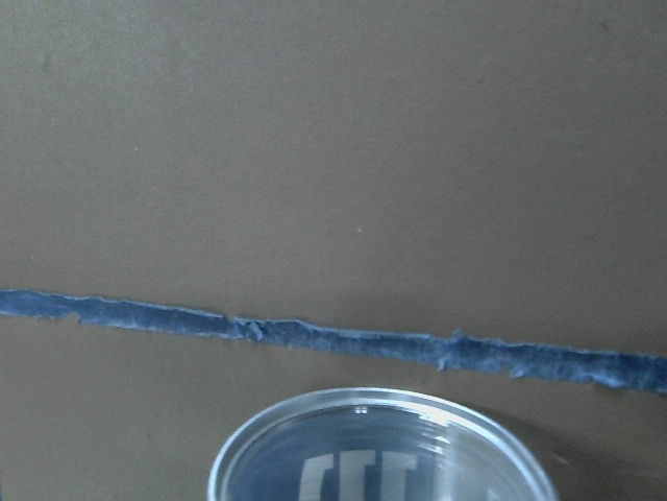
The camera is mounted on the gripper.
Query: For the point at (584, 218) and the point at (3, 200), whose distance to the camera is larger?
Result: The point at (3, 200), by depth.
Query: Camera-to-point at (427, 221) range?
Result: That's 134 mm.
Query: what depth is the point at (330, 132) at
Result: Maybe 136 mm.
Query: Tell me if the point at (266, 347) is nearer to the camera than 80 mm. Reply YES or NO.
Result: NO
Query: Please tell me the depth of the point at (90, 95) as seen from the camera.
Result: 150 mm from the camera.
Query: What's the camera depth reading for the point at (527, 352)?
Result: Maybe 135 mm.
